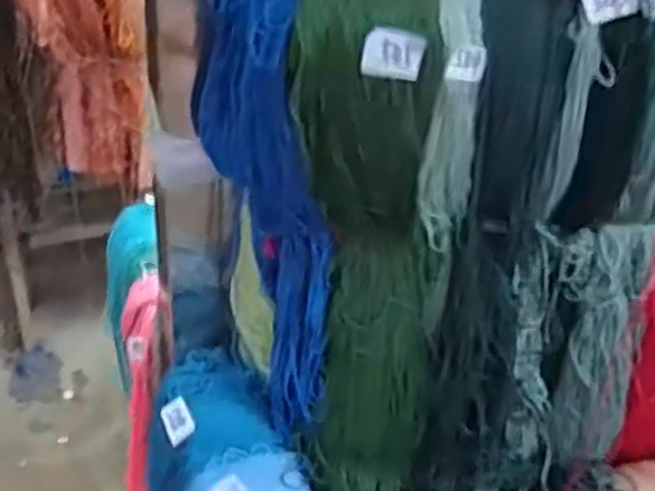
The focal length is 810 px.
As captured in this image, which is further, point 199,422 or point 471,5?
point 199,422

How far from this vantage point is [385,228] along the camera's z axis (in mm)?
470

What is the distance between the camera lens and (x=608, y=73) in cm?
42.9

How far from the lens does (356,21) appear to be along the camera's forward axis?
373 millimetres

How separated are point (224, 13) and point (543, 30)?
0.533ft

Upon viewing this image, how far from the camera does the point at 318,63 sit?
0.38 m

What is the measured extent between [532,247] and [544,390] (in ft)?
0.36

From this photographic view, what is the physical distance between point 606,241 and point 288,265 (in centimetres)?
19.6

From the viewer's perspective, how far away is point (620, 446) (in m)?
0.59

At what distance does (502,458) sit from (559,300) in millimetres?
125

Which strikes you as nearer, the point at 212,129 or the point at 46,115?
the point at 212,129

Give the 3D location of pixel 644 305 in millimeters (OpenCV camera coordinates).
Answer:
(202, 39, 527)

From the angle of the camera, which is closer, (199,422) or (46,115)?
(199,422)

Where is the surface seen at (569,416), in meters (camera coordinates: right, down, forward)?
(0.165, 0.117, 0.560)

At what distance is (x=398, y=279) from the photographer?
1.601ft

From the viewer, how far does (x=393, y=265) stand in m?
0.48

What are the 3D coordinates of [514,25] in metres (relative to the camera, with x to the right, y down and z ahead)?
(0.091, -0.108, 0.402)

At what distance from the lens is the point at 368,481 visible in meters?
0.53

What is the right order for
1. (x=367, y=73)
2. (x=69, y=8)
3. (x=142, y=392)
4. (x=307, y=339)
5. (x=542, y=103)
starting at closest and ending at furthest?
1. (x=367, y=73)
2. (x=542, y=103)
3. (x=307, y=339)
4. (x=142, y=392)
5. (x=69, y=8)

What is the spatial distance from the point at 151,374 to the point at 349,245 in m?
0.22

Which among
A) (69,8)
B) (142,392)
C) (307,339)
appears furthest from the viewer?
(69,8)

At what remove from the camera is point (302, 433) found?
0.54m

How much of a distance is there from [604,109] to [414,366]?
0.617 feet
